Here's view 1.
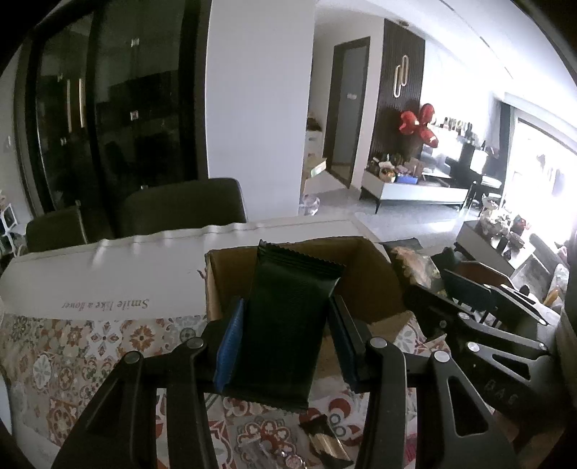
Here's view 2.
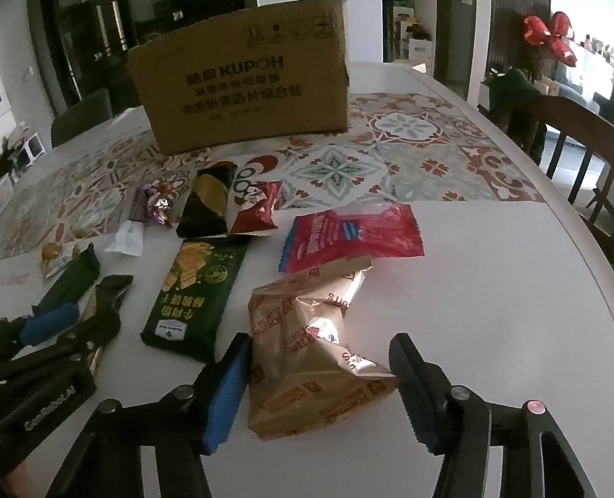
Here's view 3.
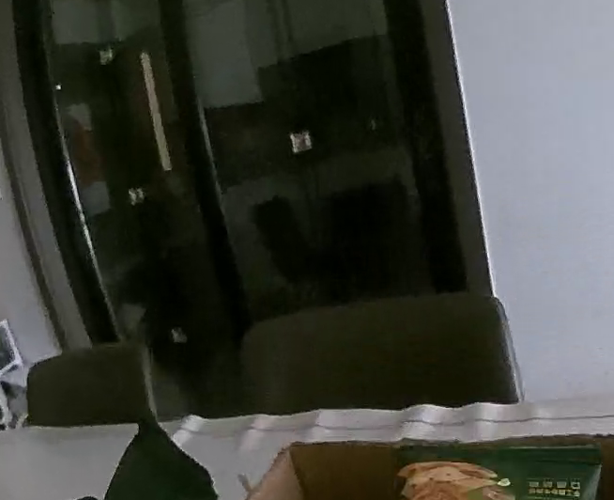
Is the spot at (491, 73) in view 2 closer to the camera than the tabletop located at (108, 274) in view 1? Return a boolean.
false
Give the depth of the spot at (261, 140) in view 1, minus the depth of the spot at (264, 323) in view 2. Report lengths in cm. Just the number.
106.8
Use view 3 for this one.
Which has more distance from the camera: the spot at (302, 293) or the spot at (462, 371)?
spot at (302, 293)
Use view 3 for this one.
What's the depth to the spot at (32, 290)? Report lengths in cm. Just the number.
200.3
